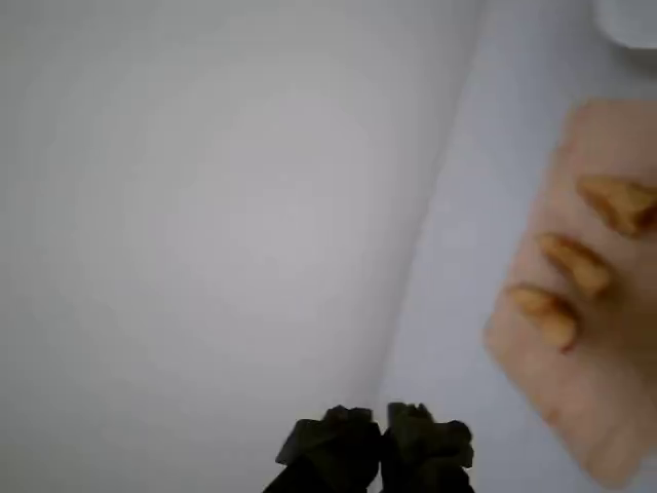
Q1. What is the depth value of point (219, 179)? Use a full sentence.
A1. The distance between the lens and point (219, 179) is 356 mm.

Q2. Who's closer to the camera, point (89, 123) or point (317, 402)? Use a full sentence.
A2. In this photo, of point (89, 123) and point (317, 402), the one closer to the camera is point (89, 123).

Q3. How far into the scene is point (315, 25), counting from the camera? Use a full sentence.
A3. Measured from the camera, point (315, 25) is 314 mm away.

